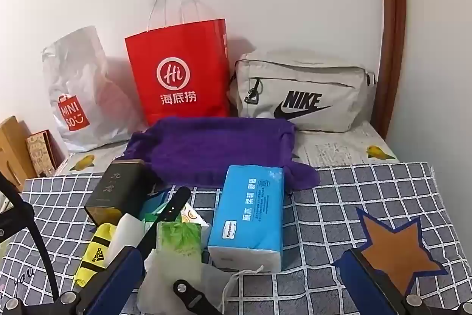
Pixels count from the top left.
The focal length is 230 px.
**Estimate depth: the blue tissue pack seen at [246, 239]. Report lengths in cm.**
The camera is 27.1cm from the blue tissue pack seen at [246, 239].

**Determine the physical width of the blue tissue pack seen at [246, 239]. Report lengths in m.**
Probably around 0.088m.

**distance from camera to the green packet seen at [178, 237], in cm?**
It's 27.5cm away.

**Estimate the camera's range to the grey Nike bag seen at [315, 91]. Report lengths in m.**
I'd estimate 0.508m.

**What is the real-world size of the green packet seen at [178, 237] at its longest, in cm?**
Roughly 5.6cm.

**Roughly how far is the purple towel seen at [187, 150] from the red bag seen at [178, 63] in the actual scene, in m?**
About 0.212m, straight-line.

